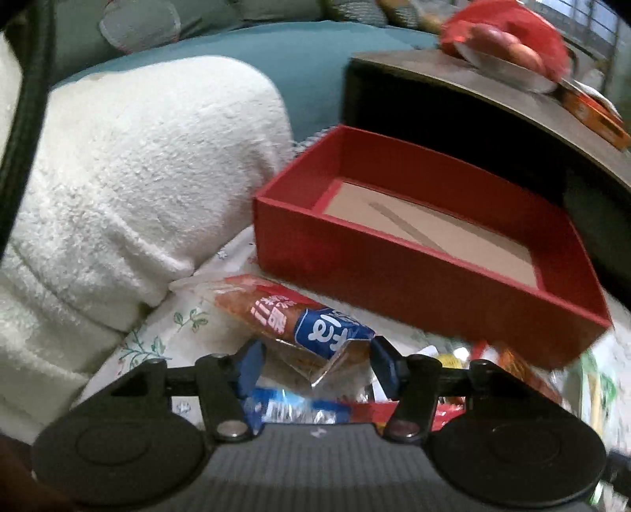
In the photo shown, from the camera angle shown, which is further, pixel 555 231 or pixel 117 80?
pixel 555 231

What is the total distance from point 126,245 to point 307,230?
0.363ft

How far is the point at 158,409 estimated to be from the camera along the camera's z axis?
0.060 m

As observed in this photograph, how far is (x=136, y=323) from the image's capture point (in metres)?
0.184

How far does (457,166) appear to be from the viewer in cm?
27.2

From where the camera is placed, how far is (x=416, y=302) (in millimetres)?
192

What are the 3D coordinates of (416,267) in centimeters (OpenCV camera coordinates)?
(6.0, -0.4, 17.2)

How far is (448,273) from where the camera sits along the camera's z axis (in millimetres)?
165

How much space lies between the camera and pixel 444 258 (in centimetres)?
16.0

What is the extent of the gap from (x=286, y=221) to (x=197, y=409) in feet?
0.443

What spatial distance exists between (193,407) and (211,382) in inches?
4.23

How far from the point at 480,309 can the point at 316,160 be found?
0.633ft

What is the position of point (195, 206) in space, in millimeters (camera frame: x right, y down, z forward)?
(-80, -44, 176)

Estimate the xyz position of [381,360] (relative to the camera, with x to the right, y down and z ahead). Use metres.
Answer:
(0.026, 0.036, 0.115)

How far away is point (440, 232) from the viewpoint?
289 millimetres

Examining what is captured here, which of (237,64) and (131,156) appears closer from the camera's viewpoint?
(131,156)

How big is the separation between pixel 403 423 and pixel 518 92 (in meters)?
0.525

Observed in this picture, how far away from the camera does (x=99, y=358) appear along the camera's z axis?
0.532 feet

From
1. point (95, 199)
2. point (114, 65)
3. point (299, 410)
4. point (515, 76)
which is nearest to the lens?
point (95, 199)

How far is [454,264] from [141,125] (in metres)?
0.205

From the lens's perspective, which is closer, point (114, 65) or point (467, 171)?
point (467, 171)

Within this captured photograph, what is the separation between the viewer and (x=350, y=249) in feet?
0.599

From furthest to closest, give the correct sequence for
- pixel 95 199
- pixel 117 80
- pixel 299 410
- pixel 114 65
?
pixel 114 65
pixel 117 80
pixel 299 410
pixel 95 199
